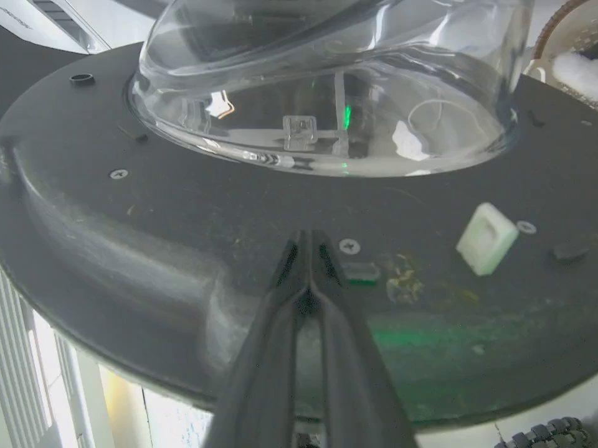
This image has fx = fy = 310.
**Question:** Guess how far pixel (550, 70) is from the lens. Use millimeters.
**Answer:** 388 millimeters

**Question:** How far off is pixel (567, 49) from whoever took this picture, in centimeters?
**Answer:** 37.1 centimeters

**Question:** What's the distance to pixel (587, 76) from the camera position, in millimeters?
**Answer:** 340 millimeters

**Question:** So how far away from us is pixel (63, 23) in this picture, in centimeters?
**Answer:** 37.7 centimeters

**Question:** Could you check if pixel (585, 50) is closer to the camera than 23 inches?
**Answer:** Yes

